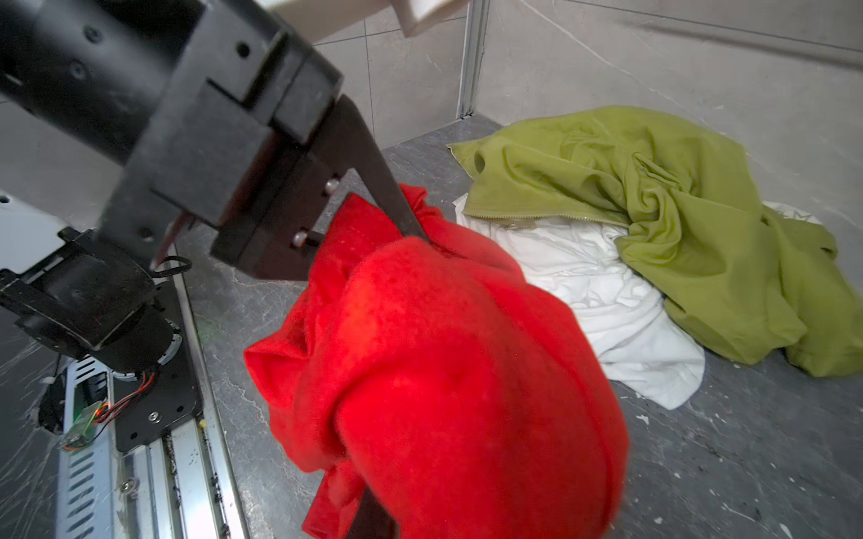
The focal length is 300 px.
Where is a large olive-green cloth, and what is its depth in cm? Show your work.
Location: (630, 167)
Opposite edges: (646, 278), (724, 136)
Apparent size = √((724 − 646)² + (278 − 136)²) = 162 px
Actual size ≈ 19.6 cm
Distance from the camera = focal length × actual size ÷ apparent size = 300 × 19.6 ÷ 162 = 36.3 cm
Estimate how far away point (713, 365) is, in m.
0.34
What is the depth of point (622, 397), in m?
0.32
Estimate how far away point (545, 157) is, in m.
0.40
